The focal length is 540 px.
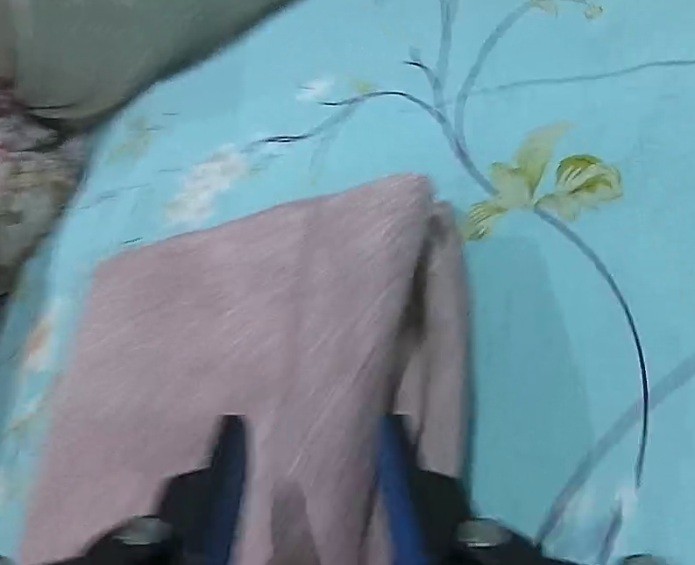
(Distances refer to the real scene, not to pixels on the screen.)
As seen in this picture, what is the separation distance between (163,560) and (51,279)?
505 millimetres

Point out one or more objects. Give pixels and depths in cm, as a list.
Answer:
- bed (666,66): 18.4 cm

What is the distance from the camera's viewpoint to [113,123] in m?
0.566

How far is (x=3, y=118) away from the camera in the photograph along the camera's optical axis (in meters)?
0.586

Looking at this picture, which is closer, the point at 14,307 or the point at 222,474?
the point at 222,474

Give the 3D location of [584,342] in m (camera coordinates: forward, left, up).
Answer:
(0.162, -0.076, -0.019)

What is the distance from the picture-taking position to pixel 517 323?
0.594 ft

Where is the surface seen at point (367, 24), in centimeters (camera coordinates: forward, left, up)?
(34.0, -1.6, 17.5)

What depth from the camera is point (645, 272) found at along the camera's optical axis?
159 millimetres

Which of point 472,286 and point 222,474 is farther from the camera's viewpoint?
point 472,286

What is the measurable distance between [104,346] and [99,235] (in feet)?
0.788

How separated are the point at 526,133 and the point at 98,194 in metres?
0.433

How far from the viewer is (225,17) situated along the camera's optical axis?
0.448 m

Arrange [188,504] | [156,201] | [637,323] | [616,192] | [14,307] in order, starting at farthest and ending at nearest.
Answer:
[14,307]
[156,201]
[616,192]
[637,323]
[188,504]

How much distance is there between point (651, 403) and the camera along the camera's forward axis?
139mm

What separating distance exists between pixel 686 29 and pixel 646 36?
0.066 feet

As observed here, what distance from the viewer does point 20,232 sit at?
55.8cm

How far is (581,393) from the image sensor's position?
0.155 m
